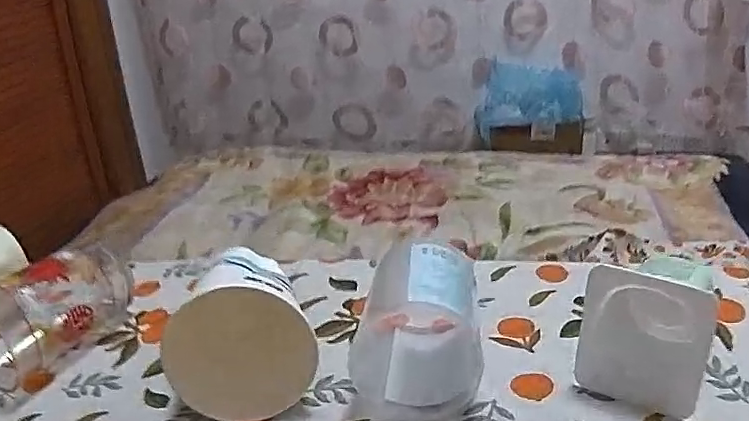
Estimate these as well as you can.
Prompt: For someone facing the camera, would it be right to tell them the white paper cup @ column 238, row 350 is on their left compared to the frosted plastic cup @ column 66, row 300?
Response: yes

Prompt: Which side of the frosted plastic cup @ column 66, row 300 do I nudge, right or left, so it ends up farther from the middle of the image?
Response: right

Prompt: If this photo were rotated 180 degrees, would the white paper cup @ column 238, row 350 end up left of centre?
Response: no

